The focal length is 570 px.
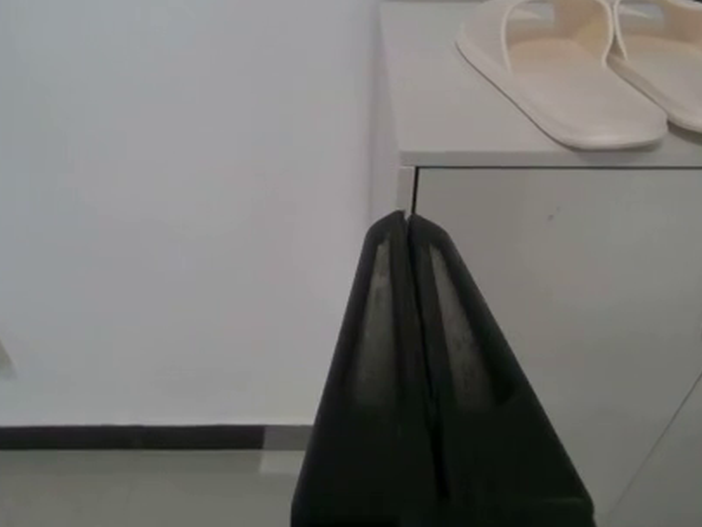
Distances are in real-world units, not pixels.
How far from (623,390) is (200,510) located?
78.2cm

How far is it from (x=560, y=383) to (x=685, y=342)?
109mm

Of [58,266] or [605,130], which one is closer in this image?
[605,130]

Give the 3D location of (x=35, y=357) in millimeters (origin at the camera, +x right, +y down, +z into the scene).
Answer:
(-509, 152, 909)

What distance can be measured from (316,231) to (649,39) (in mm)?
453

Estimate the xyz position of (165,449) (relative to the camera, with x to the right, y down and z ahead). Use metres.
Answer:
(-0.351, 0.351, 1.065)

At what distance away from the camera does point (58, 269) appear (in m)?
0.792

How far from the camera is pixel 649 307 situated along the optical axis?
1.437 ft

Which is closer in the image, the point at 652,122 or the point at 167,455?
the point at 652,122

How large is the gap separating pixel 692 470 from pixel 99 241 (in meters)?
0.779

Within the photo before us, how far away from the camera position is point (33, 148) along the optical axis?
67.4 cm

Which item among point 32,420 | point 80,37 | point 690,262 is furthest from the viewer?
point 32,420

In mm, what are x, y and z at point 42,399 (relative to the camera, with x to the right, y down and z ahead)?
(-536, 236, 978)

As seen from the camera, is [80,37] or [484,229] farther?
[80,37]

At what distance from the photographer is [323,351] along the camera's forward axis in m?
0.870

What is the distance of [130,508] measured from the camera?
998 millimetres

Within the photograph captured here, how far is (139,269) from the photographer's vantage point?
797mm

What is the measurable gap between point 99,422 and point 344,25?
2.700 ft

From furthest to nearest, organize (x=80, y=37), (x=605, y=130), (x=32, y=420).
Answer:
1. (x=32, y=420)
2. (x=80, y=37)
3. (x=605, y=130)

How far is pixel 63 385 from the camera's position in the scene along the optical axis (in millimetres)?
956

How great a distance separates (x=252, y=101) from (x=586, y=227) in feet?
1.357

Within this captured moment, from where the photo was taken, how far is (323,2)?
58.4cm

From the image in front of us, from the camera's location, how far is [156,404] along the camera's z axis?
997mm
